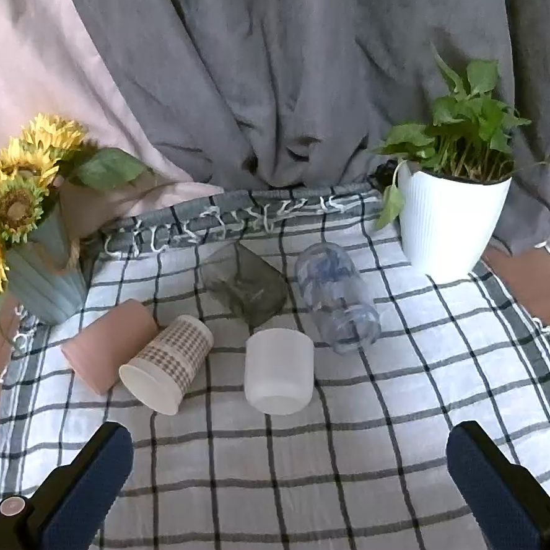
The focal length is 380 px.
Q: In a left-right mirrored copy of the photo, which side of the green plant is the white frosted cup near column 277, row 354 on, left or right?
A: right
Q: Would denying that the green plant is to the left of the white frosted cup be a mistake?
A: no
